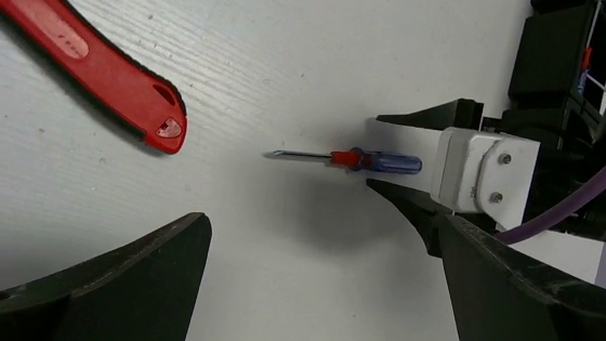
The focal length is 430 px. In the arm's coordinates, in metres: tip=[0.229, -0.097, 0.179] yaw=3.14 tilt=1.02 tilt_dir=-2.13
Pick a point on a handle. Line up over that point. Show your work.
Handle: at (137, 96)
Where the gripper would land: (167, 187)
Gap right in the picture ≈ -0.022 m
Gap up in the picture ≈ 0.056 m
Picture right, in the arm's axes = (cos(yaw), sin(yaw)) = (cos(3.14), sin(3.14)) = (-1.000, 0.002)
Picture up, in the arm's axes = (-sin(yaw), cos(yaw)) = (-0.002, -1.000)
Move = gap right × picture right + gap up × picture up = -0.022 × (-1.000, 0.002) + 0.056 × (-0.002, -1.000) = (0.022, -0.056) m
Goal = tip + move = (0.229, -0.097) + (0.022, -0.056) = (0.251, -0.153) m
Length of the move = √(0.022² + (-0.056)²) = 0.060 m
Lined up already (within 0.02 m)? 0.060 ≥ 0.02, so no
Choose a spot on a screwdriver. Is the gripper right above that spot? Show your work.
Screwdriver: at (354, 159)
Where the gripper would land: (167, 187)
Gap right in the picture ≈ 0.145 m
Gap up in the picture ≈ 0.015 m
Picture right, in the arm's axes = (cos(yaw), sin(yaw)) = (cos(3.14), sin(3.14)) = (-1.000, 0.002)
Picture up, in the arm's axes = (-sin(yaw), cos(yaw)) = (-0.002, -1.000)
Move = gap right × picture right + gap up × picture up = 0.145 × (-1.000, 0.002) + 0.015 × (-0.002, -1.000) = (-0.145, -0.015) m
Goal = tip + move = (0.229, -0.097) + (-0.145, -0.015) = (0.084, -0.112) m
Length of the move = √((-0.145)² + (-0.015)²) = 0.146 m
Lined up (within 0.02 m)? 0.146 ≥ 0.02, so no
